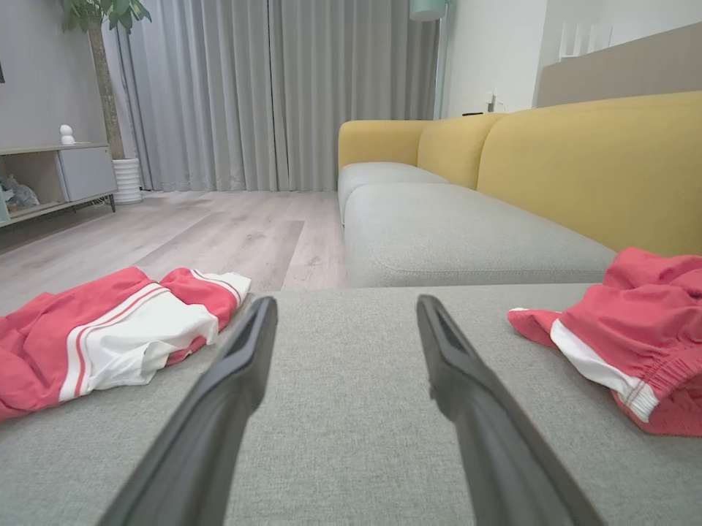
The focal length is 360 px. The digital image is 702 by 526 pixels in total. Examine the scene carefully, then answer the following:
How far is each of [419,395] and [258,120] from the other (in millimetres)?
3666

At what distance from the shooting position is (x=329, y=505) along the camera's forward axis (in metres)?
0.192

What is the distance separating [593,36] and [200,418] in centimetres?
222.6

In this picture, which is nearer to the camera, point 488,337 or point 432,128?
point 488,337

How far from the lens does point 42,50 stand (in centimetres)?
233.6

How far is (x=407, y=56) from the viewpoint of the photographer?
3392 millimetres

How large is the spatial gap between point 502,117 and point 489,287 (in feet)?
4.338

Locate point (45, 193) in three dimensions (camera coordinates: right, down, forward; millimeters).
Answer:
(-1891, -431, 2145)

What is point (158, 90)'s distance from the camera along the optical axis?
3.360 meters

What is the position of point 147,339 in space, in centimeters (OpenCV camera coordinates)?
(-17.5, 6.6, 29.9)

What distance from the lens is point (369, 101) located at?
11.463 ft

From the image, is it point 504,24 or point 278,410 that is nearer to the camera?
point 278,410

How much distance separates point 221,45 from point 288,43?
2.013 ft

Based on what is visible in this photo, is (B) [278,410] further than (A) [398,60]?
No

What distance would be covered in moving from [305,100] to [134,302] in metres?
3.504

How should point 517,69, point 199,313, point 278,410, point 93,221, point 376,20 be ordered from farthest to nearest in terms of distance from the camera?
point 376,20 → point 93,221 → point 517,69 → point 199,313 → point 278,410

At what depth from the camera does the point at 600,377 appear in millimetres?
255

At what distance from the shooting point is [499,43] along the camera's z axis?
2.129 m

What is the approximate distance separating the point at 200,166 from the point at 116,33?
4.353 ft

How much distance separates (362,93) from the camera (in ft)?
11.384

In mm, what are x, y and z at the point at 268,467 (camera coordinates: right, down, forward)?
(-51, 127, 213)

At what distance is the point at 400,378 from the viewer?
289mm

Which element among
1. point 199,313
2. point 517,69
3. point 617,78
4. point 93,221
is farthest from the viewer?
point 93,221
